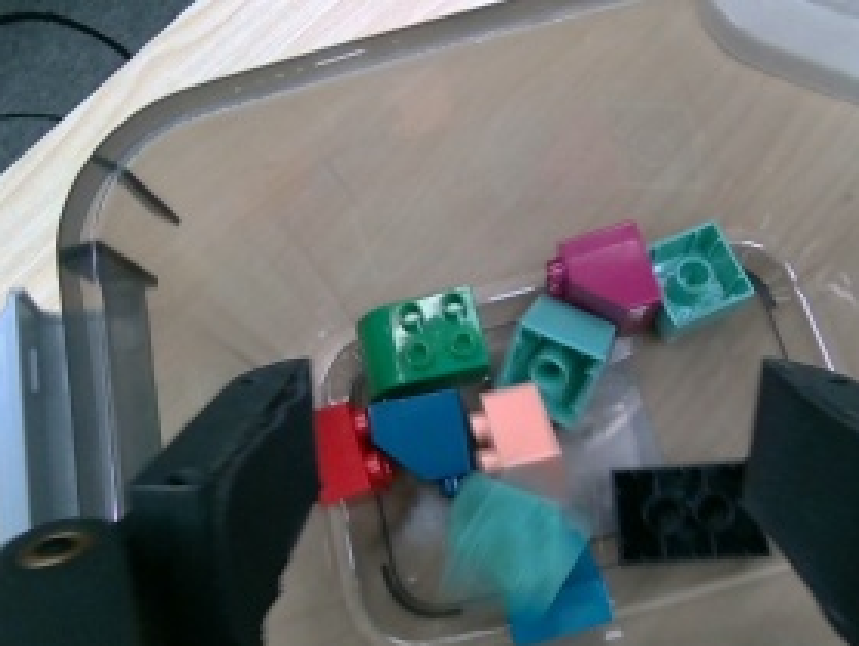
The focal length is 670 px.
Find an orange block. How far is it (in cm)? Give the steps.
Pixel: (517, 455)
Edge pixels: (478, 456), (553, 439)
Size in the image = sqrt((553 - 478)^2 + (456 - 439)^2) = 77 px
Real size ≈ 2.6 cm
Distance from the camera = focal length * real size / size in the image = 670 * 2.6 / 77 = 22.6 cm
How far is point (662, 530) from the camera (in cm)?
21.8
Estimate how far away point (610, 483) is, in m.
0.249
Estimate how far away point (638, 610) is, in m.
0.239
